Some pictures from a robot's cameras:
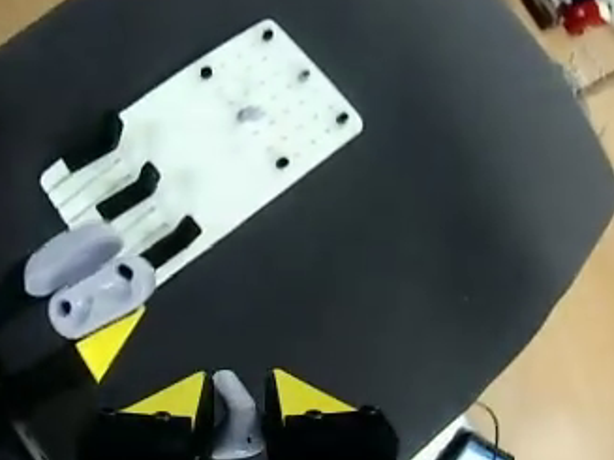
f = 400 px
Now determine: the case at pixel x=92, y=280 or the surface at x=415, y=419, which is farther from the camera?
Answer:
the surface at x=415, y=419
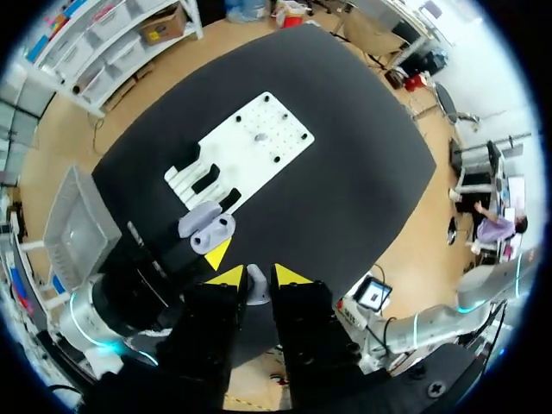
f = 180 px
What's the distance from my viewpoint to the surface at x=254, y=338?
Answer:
35.5 centimetres
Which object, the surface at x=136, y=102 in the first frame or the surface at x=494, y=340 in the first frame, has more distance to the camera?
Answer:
the surface at x=494, y=340 in the first frame
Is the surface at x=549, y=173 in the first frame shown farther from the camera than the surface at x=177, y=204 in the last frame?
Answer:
yes
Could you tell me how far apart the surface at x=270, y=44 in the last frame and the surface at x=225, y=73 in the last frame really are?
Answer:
17.0 centimetres
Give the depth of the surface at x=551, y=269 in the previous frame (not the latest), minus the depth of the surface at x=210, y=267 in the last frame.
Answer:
10.1 centimetres
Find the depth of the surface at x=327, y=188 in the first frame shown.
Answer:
39.0 centimetres
